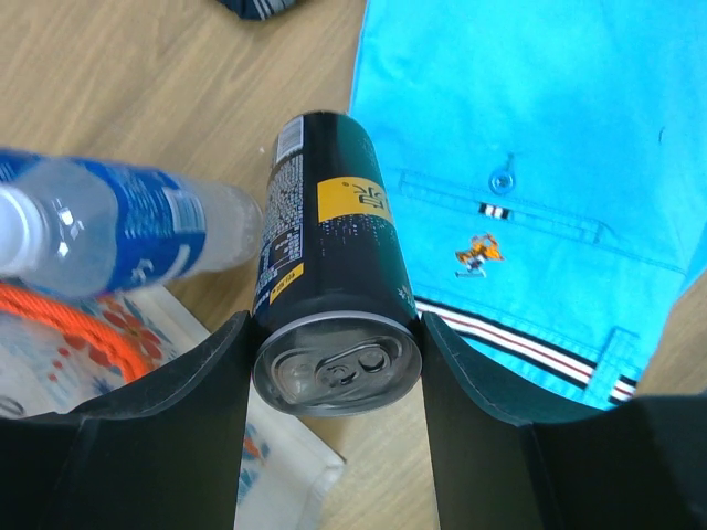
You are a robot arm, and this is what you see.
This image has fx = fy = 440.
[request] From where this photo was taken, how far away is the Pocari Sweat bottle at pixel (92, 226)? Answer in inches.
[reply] Around 6.6 in.
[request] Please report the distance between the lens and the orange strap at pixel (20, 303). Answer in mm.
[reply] Around 215 mm.
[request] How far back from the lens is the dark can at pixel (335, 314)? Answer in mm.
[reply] Around 123 mm.
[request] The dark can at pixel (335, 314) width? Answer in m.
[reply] Around 0.051 m.
